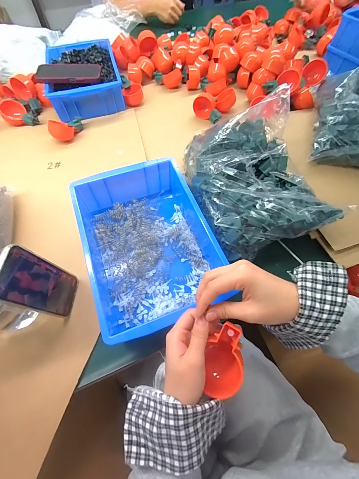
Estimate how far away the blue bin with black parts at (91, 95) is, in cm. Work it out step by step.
Opposite edges: (75, 43), (89, 119)
Actual size: about 23.8 cm
Apparent size = sqrt((89 - 75)^2 + (119 - 43)^2) = 77 px
Focal length: about 220 px
Distance = focal length * actual size / apparent size = 220 * 23.8 / 77 = 68.0 cm
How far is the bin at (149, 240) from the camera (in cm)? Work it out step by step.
Opposite edges: (129, 165), (171, 325)
Actual size: about 29.5 cm
Apparent size = sqrt((171 - 129)^2 + (325 - 165)^2) = 165 px
Distance = focal length * actual size / apparent size = 220 * 29.5 / 165 = 39.3 cm
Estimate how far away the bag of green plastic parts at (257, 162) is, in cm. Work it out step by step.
Opposite edges: (234, 116), (291, 239)
Actual size: about 26.6 cm
Apparent size = sqrt((291 - 234)^2 + (239 - 116)^2) = 136 px
Distance = focal length * actual size / apparent size = 220 * 26.6 / 136 = 43.0 cm
